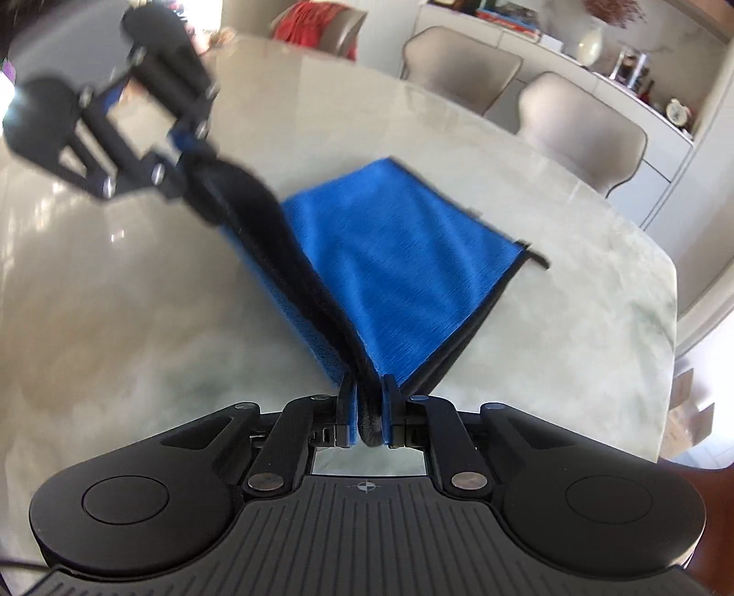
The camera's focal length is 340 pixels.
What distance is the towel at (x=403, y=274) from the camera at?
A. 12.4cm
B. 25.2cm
B
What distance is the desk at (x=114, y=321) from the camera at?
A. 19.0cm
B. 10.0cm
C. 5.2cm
A
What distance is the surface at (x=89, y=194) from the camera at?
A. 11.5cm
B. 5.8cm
A
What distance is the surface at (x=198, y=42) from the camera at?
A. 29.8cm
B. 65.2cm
B
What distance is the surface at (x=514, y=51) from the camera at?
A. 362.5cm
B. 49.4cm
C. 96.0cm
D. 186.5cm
C
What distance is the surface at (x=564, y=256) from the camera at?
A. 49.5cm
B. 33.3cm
B
